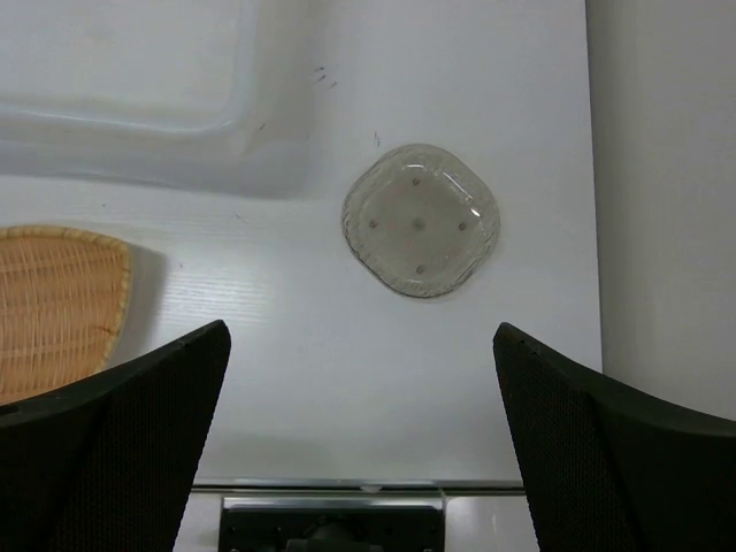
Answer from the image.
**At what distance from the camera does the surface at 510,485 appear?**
about 0.425 m

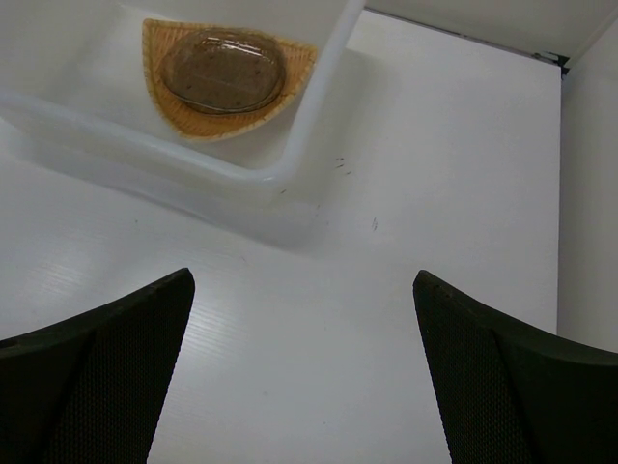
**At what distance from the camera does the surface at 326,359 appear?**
about 0.392 m

